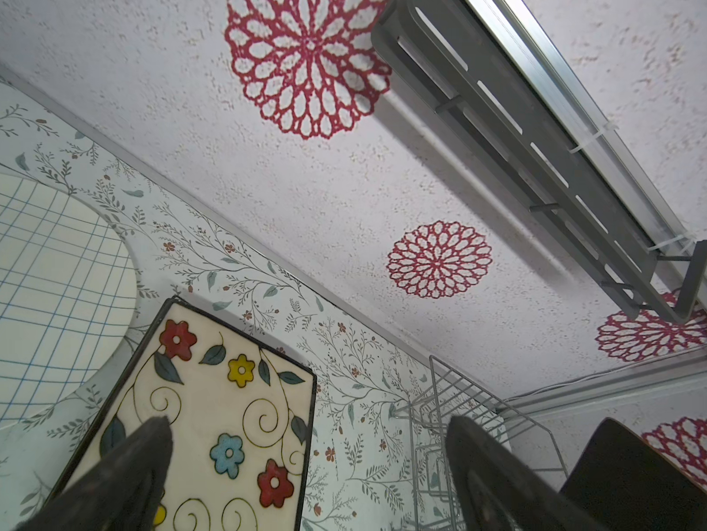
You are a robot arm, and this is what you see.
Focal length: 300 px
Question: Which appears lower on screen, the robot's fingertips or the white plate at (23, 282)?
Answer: the robot's fingertips

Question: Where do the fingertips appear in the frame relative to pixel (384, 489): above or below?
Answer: above

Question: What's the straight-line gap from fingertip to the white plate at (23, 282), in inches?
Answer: 13.9

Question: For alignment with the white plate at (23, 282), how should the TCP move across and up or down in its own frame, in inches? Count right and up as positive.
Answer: -11.2, -2.5

